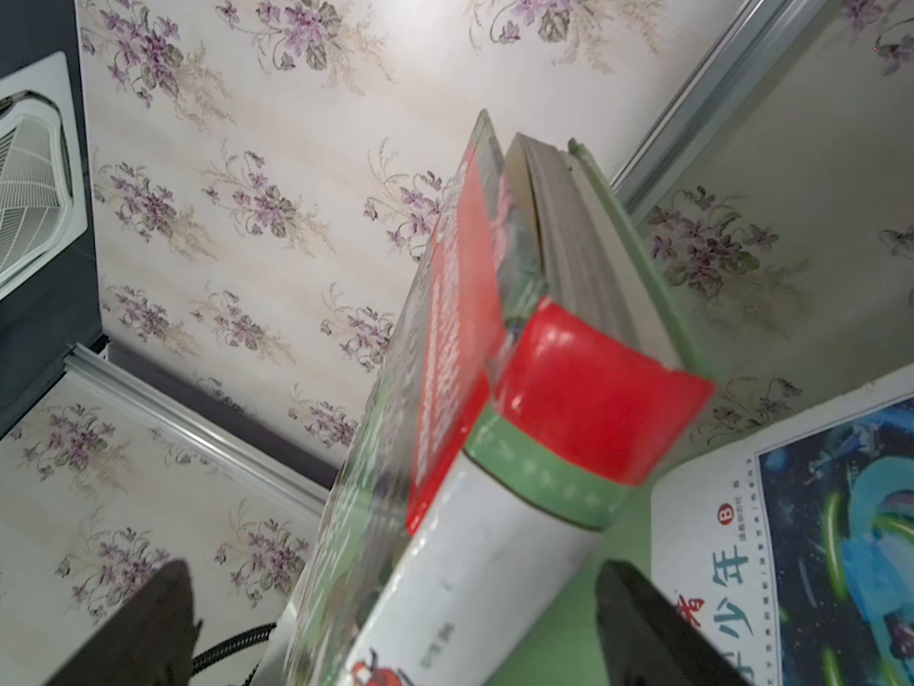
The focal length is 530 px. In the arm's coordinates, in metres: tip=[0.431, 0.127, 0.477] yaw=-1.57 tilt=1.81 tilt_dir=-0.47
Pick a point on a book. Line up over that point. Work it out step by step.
Book: pixel (424, 527)
Where the gripper would land: below the image
Offset right in the image ≈ 0.006 m
Offset up in the image ≈ 0.021 m
Image right, in the arm's axes = (cos(yaw), sin(yaw)) = (cos(-1.57), sin(-1.57)) = (0.001, -1.000)
Image up, in the arm's axes = (-sin(yaw), cos(yaw)) = (1.000, 0.001)
Move = offset right × image right + offset up × image up = 0.006 × (0.001, -1.000) + 0.021 × (1.000, 0.001) = (0.021, -0.006) m
New position = tip + move = (0.431, 0.127) + (0.021, -0.006) = (0.452, 0.121) m
Distance to move = √(0.021² + (-0.006)²) = 0.022 m
Lined up already (within 0.02 m)? 0.022 ≥ 0.02, so no
